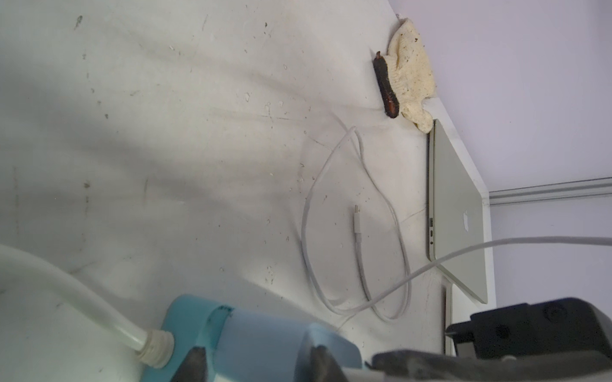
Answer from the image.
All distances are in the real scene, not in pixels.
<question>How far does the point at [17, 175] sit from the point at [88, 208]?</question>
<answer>About 2.6 centimeters</answer>
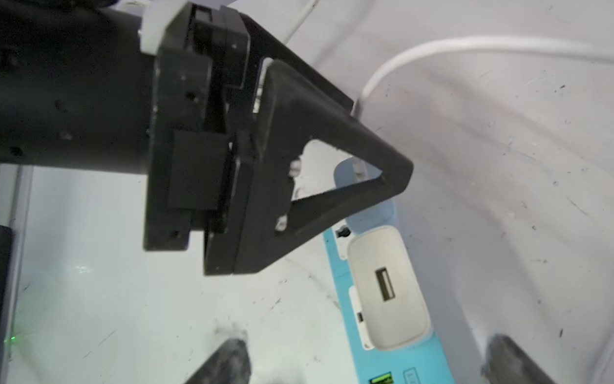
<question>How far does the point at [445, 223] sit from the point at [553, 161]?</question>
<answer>About 8.8 centimeters</answer>
